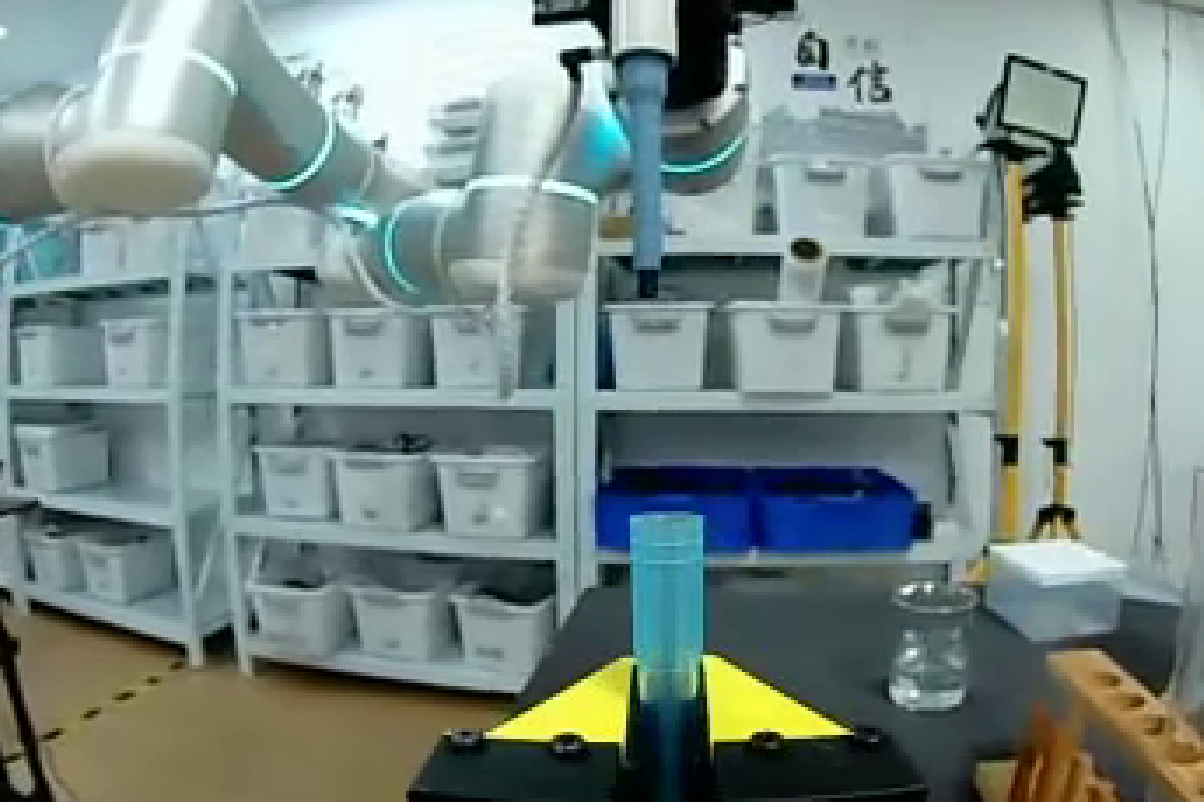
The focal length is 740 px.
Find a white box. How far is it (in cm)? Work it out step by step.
Pixel: (778, 341)
Edge pixels: (733, 348), (838, 348)
Apparent size = 838 - 733 = 105 px
Actual size ≈ 27.0 cm
Distance from the camera = focal length · actual size / apparent size = 740 · 27.0 / 105 = 190.3 cm
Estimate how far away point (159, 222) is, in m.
2.07
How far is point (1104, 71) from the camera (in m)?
2.35
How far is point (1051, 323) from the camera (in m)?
2.35
